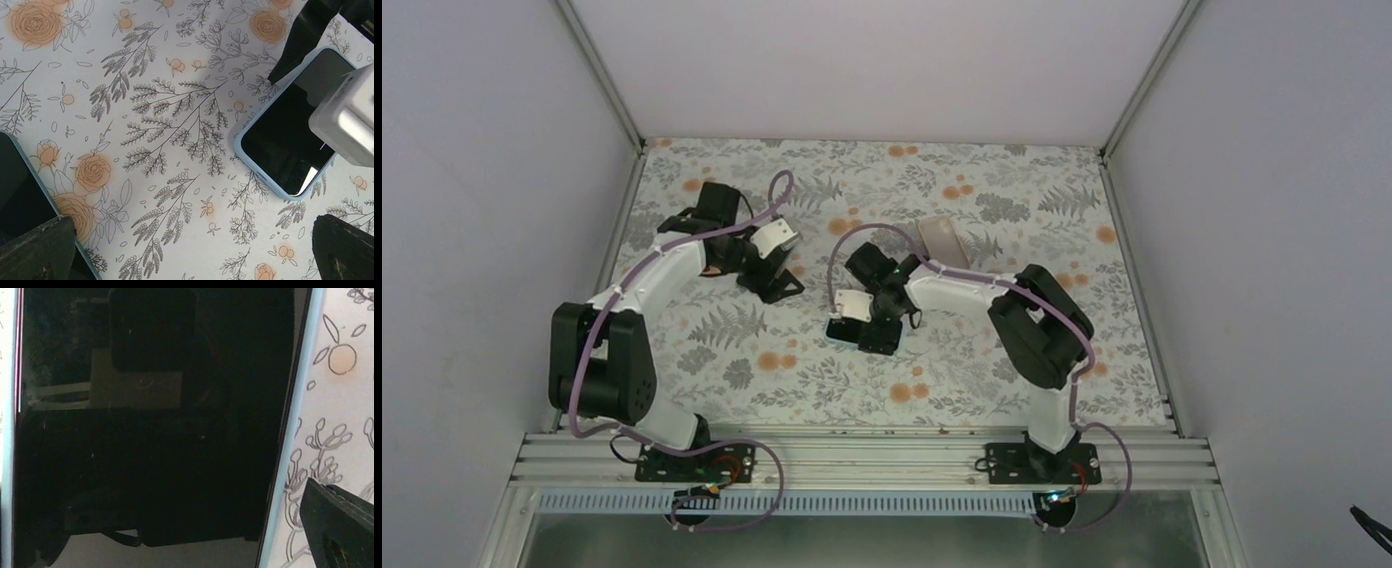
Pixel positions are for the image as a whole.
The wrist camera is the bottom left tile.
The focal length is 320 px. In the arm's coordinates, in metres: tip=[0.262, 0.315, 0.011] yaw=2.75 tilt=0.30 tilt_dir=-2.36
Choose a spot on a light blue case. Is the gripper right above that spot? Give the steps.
Light blue case: pixel (308, 353)
Where the gripper would land: (162, 506)
Offset right in the picture ~ 0.044 m
Offset up in the picture ~ 0.044 m
Picture right, in the arm's axes = (cos(yaw), sin(yaw)) = (cos(2.75), sin(2.75)) = (-0.924, 0.382)
Picture up, in the arm's axes = (-sin(yaw), cos(yaw)) = (-0.382, -0.924)
Move = offset right * picture right + offset up * picture up = 0.044 * (-0.924, 0.382) + 0.044 * (-0.382, -0.924) = (-0.057, -0.024) m
New position = tip + move = (0.262, 0.315) + (-0.057, -0.024) = (0.205, 0.291) m
Distance to move = sqrt((-0.057)**2 + (-0.024)**2) = 0.062 m
Lined up (within 0.02 m)? 0.062 >= 0.02, so no
